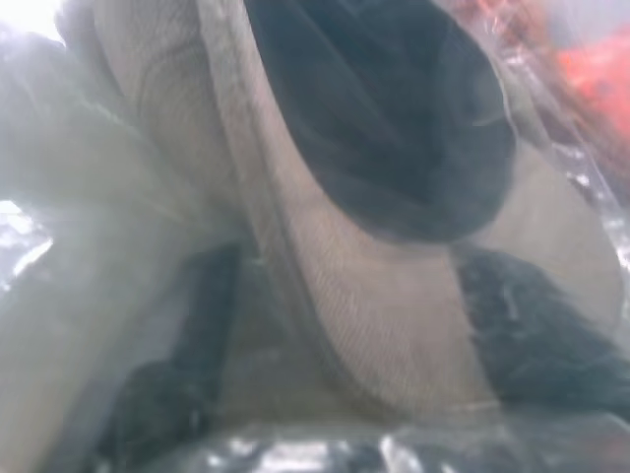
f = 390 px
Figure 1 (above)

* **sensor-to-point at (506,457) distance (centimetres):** 8.2
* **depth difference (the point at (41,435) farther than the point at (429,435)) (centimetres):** 2.9
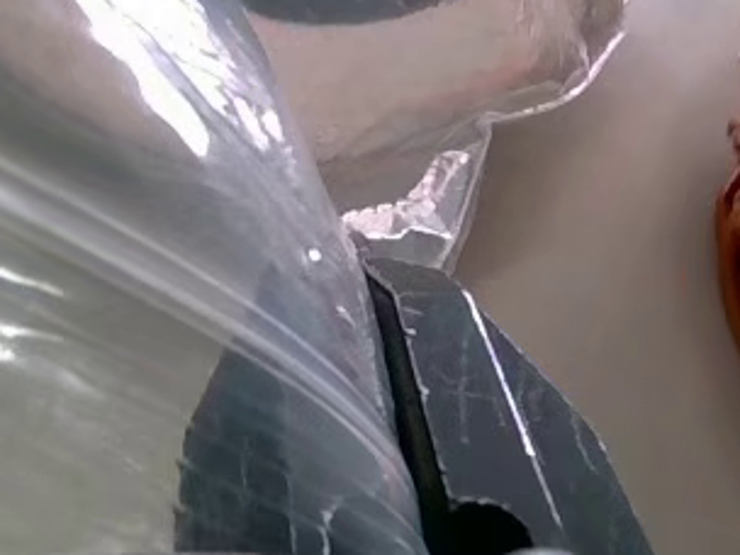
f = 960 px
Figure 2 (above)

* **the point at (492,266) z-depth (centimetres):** 20.3
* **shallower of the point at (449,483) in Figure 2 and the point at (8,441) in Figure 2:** point at (449,483) in Figure 2
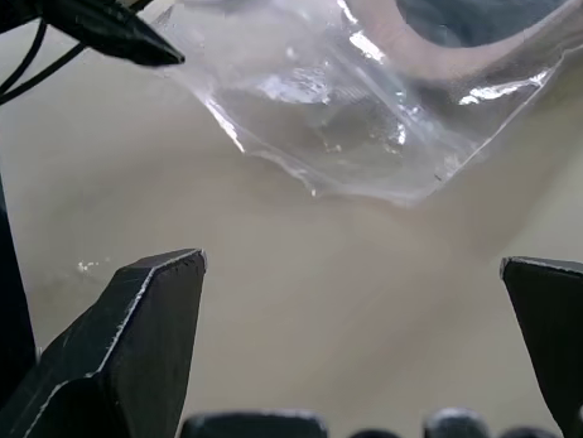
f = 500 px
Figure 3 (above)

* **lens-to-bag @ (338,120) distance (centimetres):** 29.9
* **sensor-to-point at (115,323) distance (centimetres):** 6.5
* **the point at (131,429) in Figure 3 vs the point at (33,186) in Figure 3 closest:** point at (131,429) in Figure 3
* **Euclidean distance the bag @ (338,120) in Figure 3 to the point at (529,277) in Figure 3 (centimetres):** 22.3
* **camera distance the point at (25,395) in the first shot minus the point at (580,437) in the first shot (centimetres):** 2.4
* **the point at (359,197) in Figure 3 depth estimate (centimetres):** 26.1
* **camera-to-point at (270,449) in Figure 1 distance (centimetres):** 9.8
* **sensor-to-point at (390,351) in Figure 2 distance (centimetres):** 8.2
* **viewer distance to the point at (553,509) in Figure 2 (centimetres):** 6.8
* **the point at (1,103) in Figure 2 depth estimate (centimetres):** 15.6
